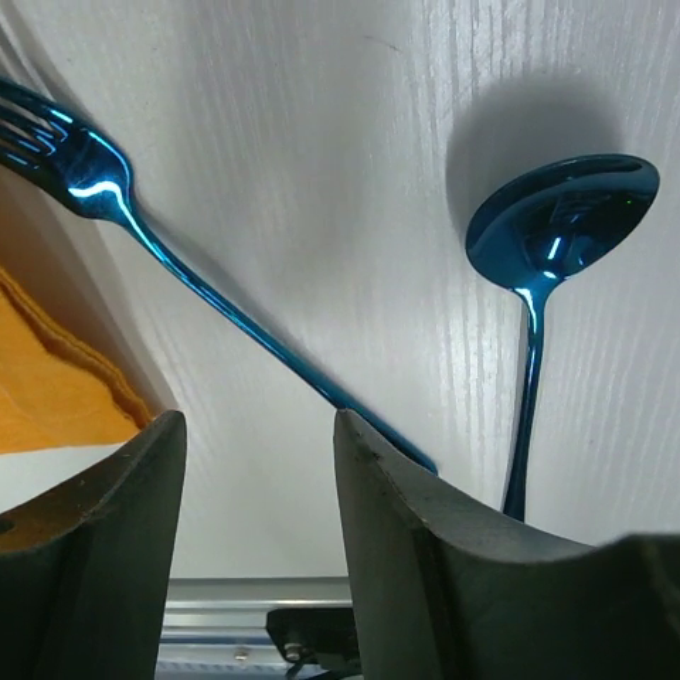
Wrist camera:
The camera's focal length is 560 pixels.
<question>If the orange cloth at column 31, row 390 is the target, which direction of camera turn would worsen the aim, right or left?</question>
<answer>right</answer>
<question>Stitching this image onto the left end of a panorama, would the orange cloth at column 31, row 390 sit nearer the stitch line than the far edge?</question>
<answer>no</answer>
